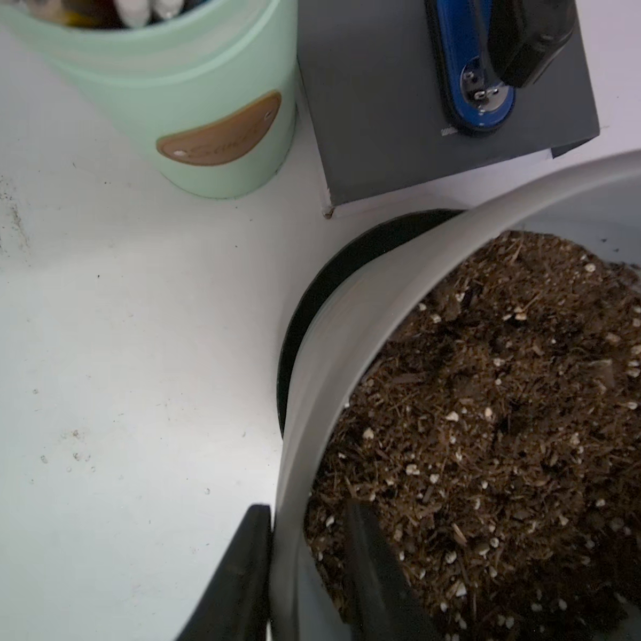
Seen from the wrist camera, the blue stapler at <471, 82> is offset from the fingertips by 90 millimetres right.
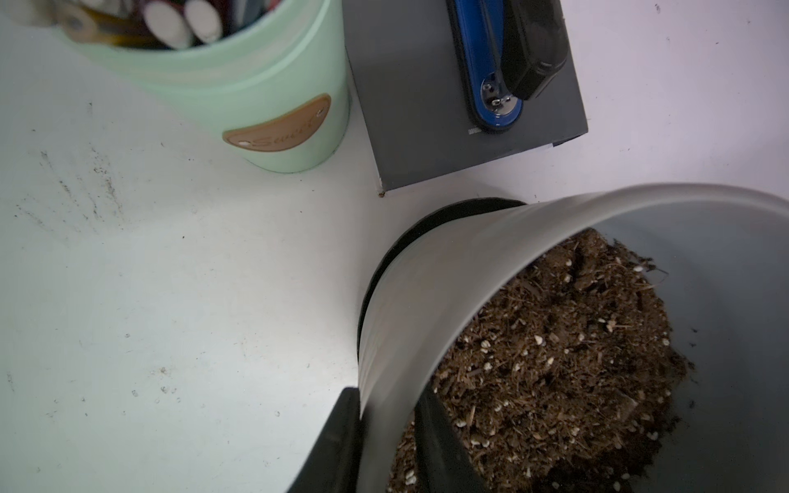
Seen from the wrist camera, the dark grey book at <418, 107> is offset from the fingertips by 21 millimetres right.
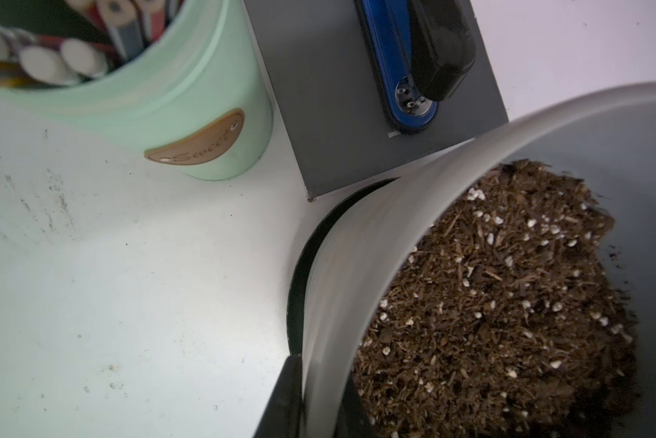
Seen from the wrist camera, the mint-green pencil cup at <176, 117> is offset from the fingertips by 59 millimetres left.
